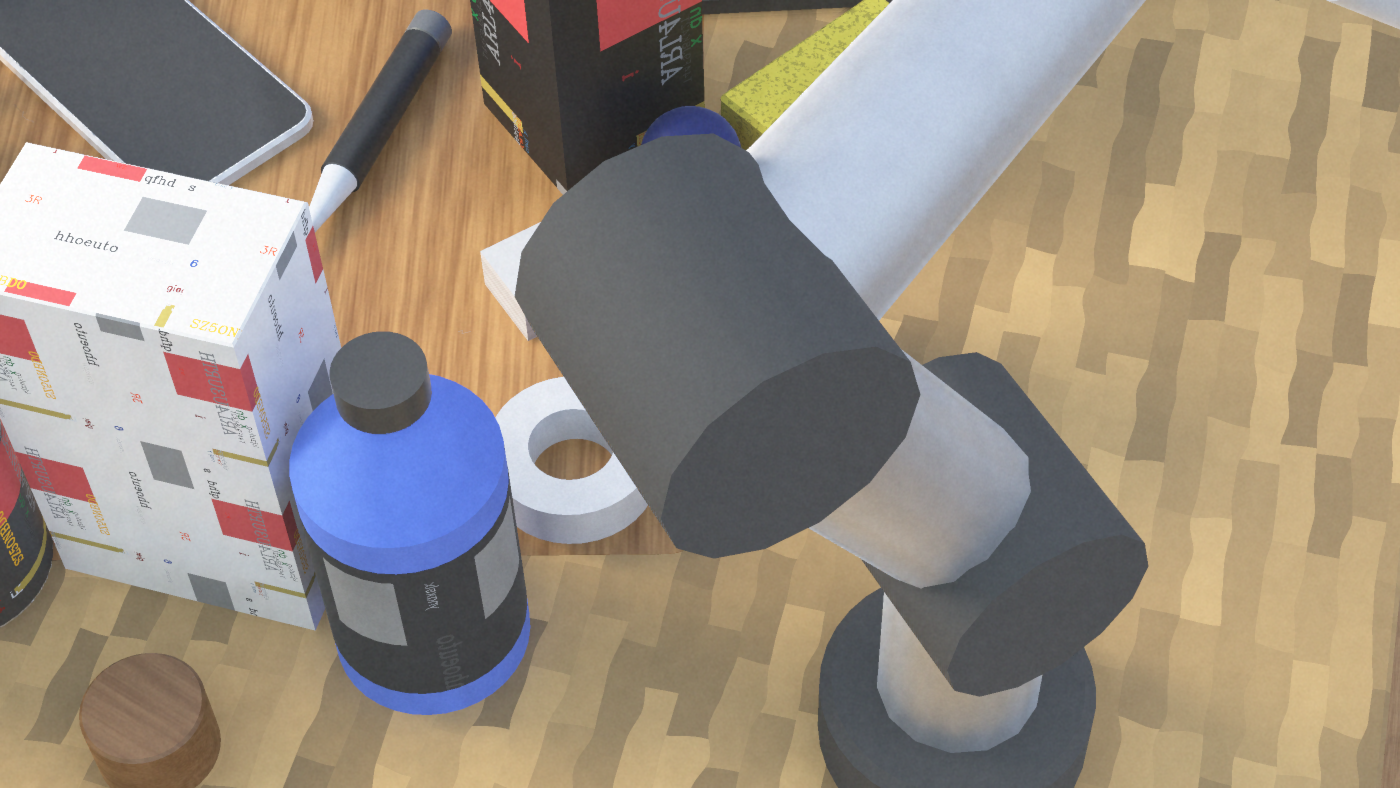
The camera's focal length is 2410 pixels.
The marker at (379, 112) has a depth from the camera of 99.2 centimeters.
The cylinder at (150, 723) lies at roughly 80.8 centimeters from the camera.
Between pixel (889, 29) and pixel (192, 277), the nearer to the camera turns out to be pixel (889, 29).
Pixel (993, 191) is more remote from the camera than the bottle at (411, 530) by 22.6 centimeters.
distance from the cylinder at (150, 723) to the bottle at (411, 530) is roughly 12.7 centimeters
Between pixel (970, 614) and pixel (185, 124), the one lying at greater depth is pixel (185, 124).
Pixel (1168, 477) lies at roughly 89.6 centimeters from the camera.
